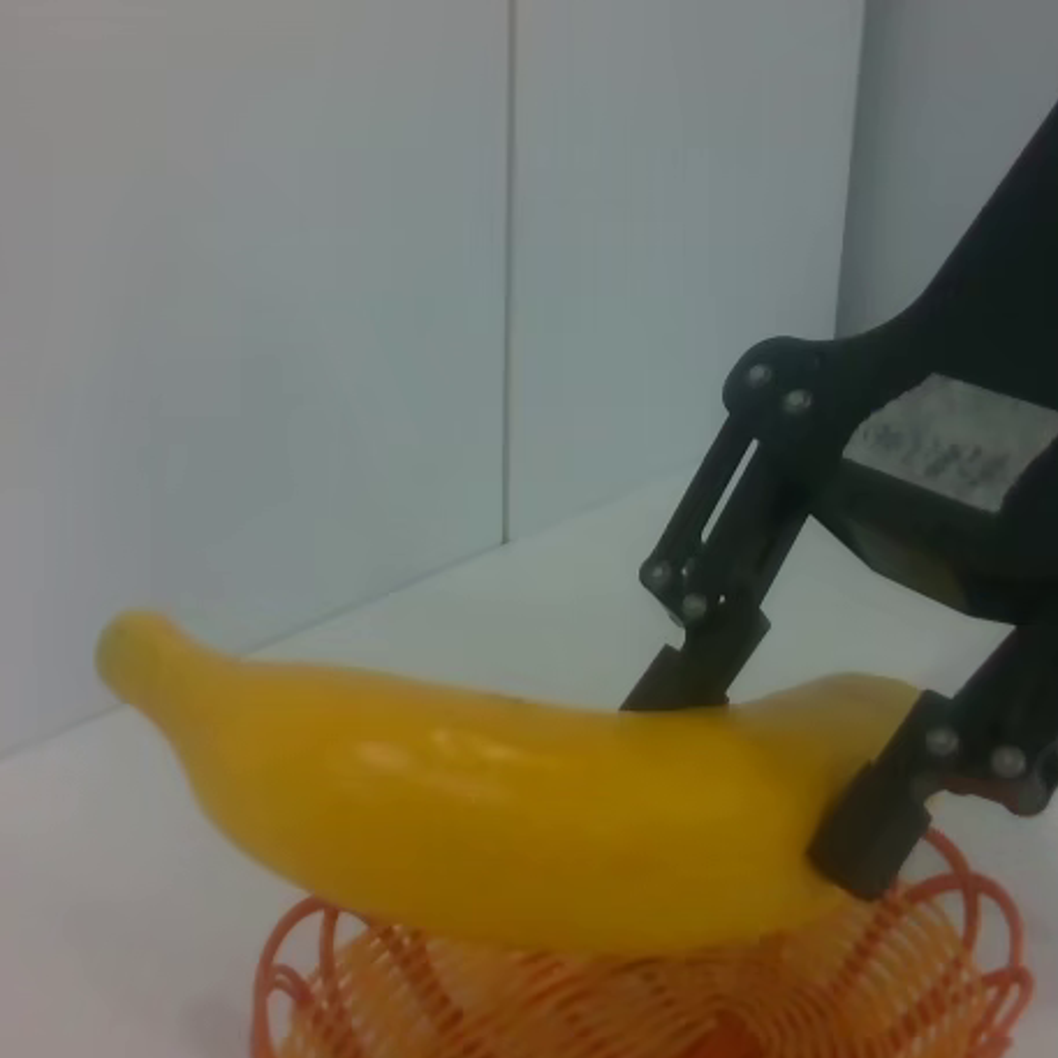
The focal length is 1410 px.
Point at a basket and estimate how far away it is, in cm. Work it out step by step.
Position in the image: (867, 1012)
Opposite edges: (253, 1042), (1022, 962)
Size in the image = sqrt((1022 - 253)**2 + (1042 - 962)**2) = 773 px
Actual size ~ 15.9 cm
Depth = focal length * actual size / size in the image = 1410 * 15.9 / 773 = 29.0 cm
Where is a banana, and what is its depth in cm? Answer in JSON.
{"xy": [466, 816], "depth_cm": 20.9}
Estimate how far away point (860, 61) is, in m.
0.877
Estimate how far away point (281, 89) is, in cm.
49.8
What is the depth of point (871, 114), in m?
0.884
